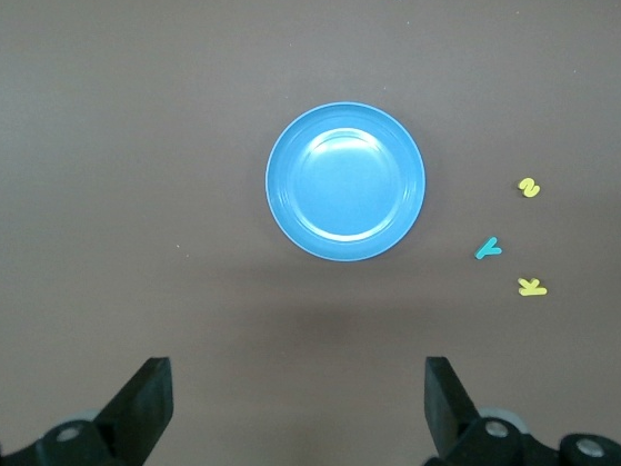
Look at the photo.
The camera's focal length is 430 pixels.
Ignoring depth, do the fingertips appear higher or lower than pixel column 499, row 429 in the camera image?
higher
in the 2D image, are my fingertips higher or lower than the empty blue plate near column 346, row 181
lower
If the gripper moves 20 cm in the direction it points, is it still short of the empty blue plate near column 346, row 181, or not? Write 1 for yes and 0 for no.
1
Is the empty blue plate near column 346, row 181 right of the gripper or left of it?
right
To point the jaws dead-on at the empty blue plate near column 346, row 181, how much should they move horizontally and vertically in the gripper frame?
right by 3.4 cm, up by 5.6 cm
